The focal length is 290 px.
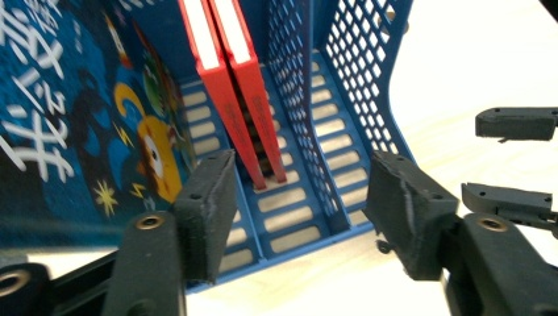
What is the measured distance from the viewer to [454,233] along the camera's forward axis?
0.07 metres

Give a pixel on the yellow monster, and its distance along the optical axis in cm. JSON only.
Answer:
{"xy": [158, 157], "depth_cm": 23.4}

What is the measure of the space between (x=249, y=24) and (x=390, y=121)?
195 mm

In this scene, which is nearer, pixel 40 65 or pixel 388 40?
pixel 40 65

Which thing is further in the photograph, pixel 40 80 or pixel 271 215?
pixel 271 215

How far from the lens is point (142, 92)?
24.2 centimetres

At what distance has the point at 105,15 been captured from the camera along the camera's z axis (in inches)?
8.47

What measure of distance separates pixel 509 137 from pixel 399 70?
250mm

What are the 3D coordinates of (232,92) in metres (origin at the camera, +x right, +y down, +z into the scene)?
(-0.021, -0.030, 0.133)

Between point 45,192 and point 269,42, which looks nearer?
point 45,192

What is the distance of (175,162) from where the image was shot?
0.900 ft

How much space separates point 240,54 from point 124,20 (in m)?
0.20

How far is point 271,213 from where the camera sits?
339 millimetres

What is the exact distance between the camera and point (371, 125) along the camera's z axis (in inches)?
13.08

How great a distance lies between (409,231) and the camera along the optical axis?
0.08m

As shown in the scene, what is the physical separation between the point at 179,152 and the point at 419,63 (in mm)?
357

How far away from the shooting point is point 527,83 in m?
0.41

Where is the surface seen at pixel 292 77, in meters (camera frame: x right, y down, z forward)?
(0.016, -0.083, 0.293)
